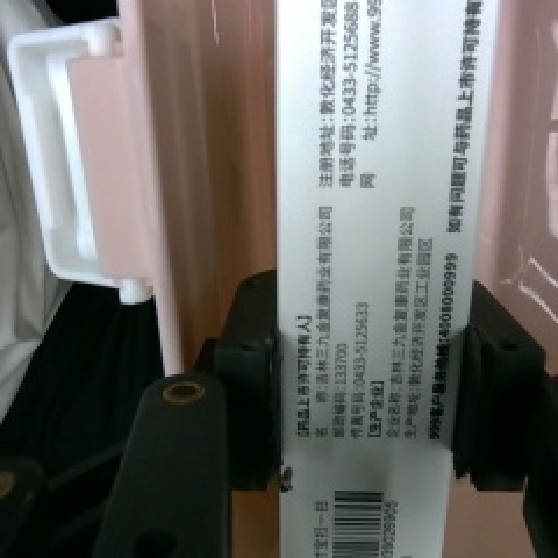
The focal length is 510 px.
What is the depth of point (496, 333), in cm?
7.0
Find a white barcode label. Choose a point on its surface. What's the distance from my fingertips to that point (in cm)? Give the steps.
Where the fingertips would meet: at (350, 307), depth ≈ 11.2 cm
White barcode label: at (382, 61), depth ≈ 5.9 cm
Forward = object depth - fingertip depth = 5.9 - 11.2 = -5.3 cm
Right of the fingertips ≈ 0.0 cm
Down from the fingertips ≈ -3.2 cm
Straight-line distance = √(forward² + right² + down²) = √((-5.3)² + 0.0² + (-3.2)²) = 6.2 cm
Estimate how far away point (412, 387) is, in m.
0.07
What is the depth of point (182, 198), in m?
0.08
